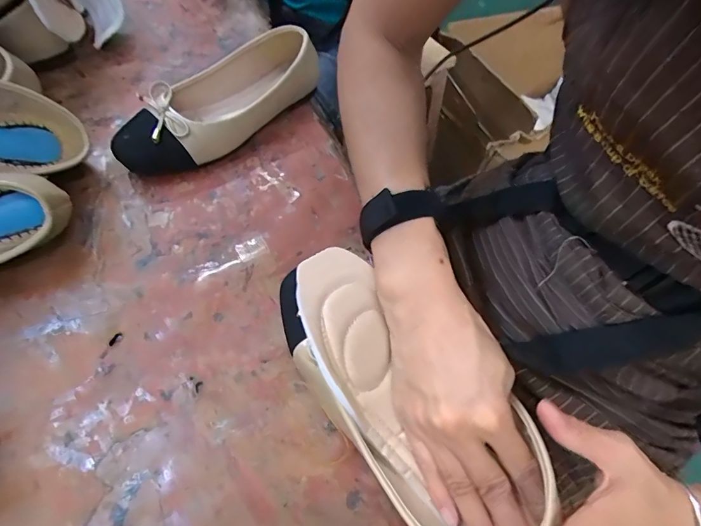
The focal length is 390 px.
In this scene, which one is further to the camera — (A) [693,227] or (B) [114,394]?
(B) [114,394]

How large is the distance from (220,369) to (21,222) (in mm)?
221

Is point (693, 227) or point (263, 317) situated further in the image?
point (263, 317)

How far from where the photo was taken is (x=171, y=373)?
295mm

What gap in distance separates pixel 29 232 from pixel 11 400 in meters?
0.15

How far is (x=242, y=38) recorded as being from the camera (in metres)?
0.55

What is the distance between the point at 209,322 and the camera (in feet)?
1.05

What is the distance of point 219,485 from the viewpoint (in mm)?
259

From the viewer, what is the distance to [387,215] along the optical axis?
268 millimetres

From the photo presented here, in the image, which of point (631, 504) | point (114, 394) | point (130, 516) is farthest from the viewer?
point (114, 394)

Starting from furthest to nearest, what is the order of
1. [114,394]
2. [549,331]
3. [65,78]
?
[65,78] > [549,331] > [114,394]

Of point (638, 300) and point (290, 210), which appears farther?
point (290, 210)

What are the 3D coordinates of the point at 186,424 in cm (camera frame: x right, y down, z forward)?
(-11.5, 11.3, 27.7)

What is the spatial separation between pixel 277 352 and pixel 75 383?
0.481 ft

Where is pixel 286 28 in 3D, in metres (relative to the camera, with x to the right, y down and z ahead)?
(-0.070, -0.255, 0.430)

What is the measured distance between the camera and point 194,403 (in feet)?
0.93

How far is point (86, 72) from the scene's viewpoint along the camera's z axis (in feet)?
1.59

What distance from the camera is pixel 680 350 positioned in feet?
0.94

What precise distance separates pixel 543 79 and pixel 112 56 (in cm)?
115.0

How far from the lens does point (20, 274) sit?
33.3 cm

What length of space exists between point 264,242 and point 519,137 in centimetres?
60.3

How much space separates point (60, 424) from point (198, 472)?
10.3 cm

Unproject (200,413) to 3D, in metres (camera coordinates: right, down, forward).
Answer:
(-0.107, 0.107, 0.281)
